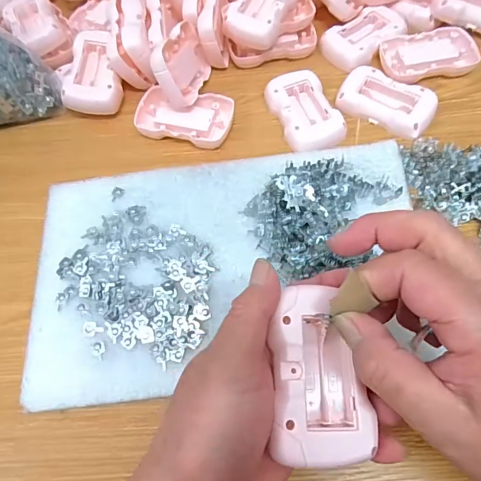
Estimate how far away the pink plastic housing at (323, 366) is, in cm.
20.2
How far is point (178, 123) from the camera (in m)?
0.37
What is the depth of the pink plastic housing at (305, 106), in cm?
37.5
